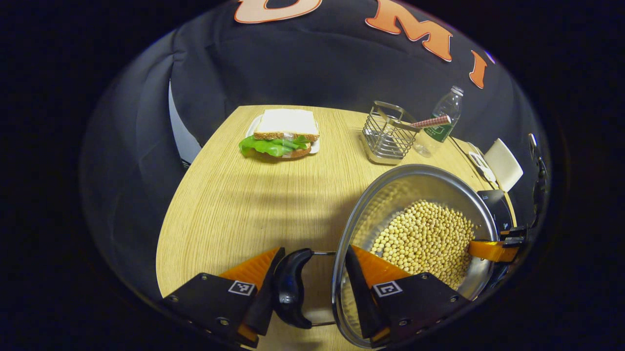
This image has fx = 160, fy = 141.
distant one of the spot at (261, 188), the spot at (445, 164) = spot at (445, 164)
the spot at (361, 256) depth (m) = 0.108
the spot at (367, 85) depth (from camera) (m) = 0.417
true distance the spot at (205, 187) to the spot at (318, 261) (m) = 0.209
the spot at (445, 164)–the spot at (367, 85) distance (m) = 0.375
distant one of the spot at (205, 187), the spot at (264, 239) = spot at (205, 187)
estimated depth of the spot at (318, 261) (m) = 0.162
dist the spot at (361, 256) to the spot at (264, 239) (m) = 0.117
